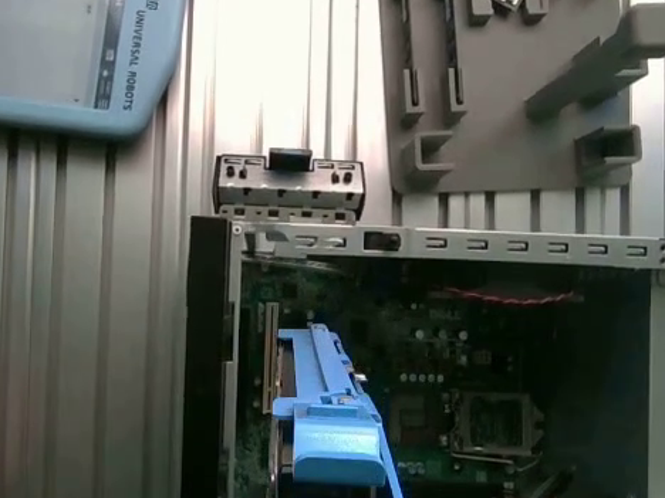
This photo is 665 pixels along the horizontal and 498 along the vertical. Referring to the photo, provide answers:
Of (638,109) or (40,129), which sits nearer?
(40,129)

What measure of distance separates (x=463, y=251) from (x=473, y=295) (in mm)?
26

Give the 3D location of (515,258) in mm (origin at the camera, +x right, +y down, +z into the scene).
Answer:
(96, 6, 307)

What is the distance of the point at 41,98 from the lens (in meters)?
0.424

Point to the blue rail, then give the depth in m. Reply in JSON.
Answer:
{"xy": [334, 481], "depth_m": 0.107}

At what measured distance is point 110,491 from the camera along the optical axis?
42.8 centimetres

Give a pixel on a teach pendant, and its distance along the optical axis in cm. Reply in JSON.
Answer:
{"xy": [27, 29], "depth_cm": 42.9}

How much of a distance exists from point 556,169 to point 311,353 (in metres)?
0.384

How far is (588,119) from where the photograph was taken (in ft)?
1.659

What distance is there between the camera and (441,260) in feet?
1.050

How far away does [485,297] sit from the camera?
0.309 m

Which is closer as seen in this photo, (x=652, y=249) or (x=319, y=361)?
(x=319, y=361)

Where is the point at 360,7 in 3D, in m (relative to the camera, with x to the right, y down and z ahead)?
(0.022, -0.205, 0.497)

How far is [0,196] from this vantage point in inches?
17.35

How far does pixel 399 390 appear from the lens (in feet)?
1.468

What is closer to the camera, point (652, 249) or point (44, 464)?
point (652, 249)

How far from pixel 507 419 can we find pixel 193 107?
0.357 meters

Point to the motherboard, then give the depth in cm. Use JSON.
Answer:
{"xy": [441, 369], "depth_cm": 45.3}

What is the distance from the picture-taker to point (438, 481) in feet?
1.454

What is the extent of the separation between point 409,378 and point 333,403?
329 mm
